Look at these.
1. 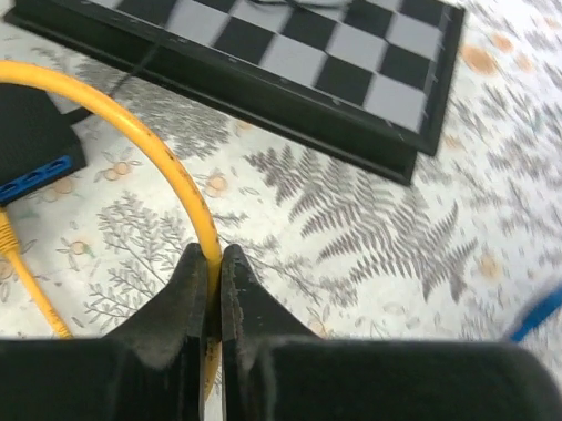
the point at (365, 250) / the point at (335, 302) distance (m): 0.041
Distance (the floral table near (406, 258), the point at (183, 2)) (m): 0.225
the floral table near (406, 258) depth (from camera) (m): 0.309
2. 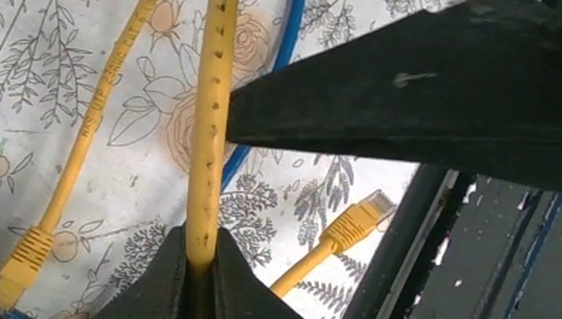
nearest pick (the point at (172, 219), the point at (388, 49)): point at (388, 49)
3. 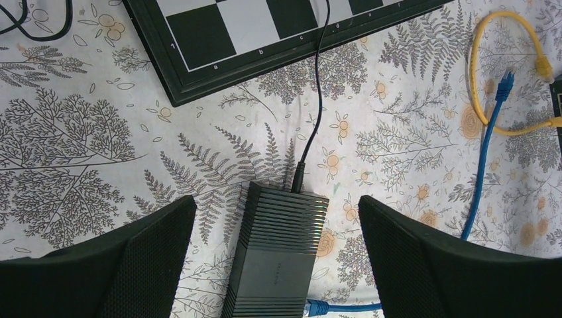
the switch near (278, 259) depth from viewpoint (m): 0.233
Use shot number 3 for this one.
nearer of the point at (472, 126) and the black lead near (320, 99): black lead near (320, 99)
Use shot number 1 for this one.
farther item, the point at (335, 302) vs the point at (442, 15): point at (442, 15)
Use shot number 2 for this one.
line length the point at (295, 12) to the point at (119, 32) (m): 0.080
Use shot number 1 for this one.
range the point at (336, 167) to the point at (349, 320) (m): 0.104
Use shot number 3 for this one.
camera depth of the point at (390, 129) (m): 0.306
